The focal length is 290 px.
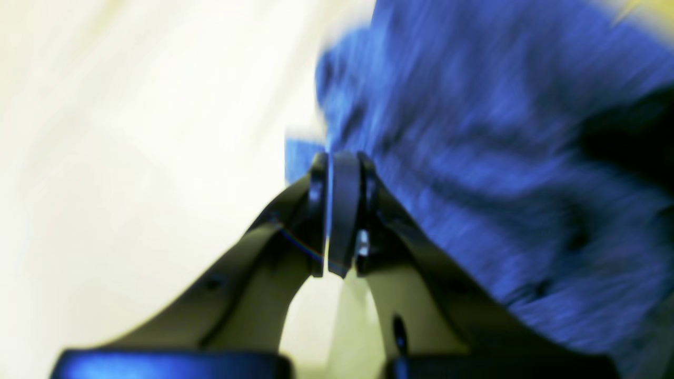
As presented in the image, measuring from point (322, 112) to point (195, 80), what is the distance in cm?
9.3

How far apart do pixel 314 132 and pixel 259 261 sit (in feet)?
0.45

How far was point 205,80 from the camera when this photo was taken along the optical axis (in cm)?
19.9

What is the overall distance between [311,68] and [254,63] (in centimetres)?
3.9

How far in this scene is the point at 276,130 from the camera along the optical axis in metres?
0.19

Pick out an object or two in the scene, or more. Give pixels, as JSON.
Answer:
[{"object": "T-shirt", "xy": [500, 158]}]

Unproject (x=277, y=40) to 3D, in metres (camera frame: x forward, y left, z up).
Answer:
(0.193, 0.044, 0.103)

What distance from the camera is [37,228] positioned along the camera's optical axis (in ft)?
0.69

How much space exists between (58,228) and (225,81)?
166 mm

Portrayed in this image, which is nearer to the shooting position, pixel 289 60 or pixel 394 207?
pixel 394 207

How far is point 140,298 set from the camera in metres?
0.20

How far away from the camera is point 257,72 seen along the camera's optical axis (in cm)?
19.5

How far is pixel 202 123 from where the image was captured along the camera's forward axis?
0.20 meters

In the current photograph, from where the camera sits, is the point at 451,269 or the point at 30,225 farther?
the point at 30,225

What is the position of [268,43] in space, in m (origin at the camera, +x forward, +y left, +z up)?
(0.194, 0.051, 0.101)

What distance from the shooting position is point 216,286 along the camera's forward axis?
0.06 meters

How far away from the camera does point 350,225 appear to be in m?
0.09
